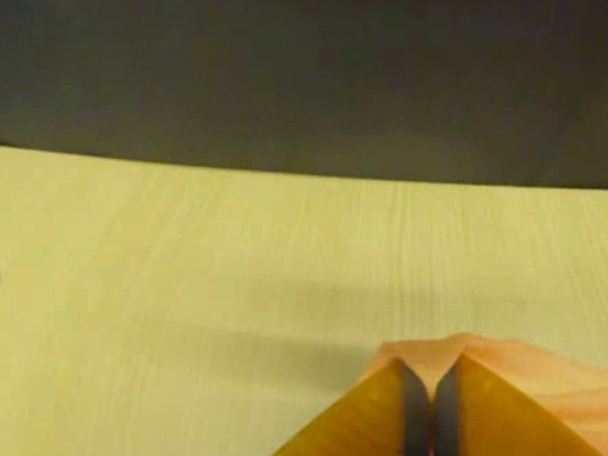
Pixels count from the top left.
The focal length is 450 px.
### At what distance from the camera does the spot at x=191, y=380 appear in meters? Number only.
0.203

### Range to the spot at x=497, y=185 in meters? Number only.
0.259

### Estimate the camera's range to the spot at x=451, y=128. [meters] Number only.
0.227

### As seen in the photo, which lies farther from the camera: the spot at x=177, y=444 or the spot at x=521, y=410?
spot at x=177, y=444

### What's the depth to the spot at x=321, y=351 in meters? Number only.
0.210

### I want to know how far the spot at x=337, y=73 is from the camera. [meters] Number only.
0.213

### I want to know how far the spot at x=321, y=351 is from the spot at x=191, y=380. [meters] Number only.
0.068

